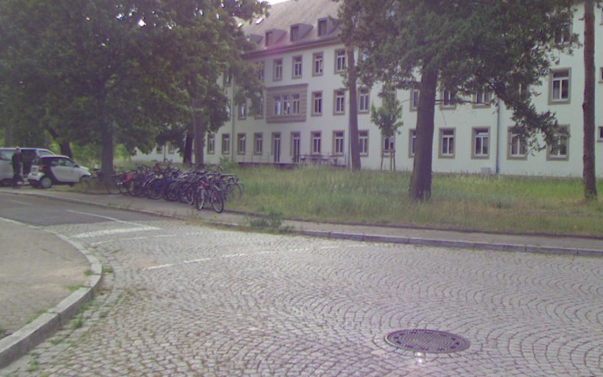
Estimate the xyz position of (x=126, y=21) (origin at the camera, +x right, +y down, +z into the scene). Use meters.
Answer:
(-7.07, -6.48, 26.93)

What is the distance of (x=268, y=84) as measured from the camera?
65318mm

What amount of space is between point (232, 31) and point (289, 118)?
32.8ft

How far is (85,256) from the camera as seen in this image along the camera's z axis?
1062cm

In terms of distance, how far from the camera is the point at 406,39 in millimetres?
14236

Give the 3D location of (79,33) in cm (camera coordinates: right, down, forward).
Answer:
(-802, -541, 2415)

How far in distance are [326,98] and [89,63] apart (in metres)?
33.7

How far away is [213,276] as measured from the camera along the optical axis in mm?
8934

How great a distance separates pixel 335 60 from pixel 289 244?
47.9 m

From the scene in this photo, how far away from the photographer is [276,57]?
64762 mm

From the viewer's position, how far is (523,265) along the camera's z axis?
1009 cm

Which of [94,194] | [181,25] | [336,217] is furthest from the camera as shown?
[181,25]

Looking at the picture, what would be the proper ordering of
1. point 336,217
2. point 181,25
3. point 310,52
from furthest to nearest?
1. point 310,52
2. point 181,25
3. point 336,217

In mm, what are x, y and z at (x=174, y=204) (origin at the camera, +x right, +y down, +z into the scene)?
(-3968, 491, 21004)

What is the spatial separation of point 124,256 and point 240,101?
49456 mm

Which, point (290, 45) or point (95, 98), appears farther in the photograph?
point (290, 45)

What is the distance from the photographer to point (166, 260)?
33.9 ft

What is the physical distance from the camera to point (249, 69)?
196ft

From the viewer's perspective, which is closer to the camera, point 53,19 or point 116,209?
point 116,209

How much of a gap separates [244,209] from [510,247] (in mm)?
8045

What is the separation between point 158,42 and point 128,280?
17601 mm

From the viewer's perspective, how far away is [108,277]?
914 centimetres
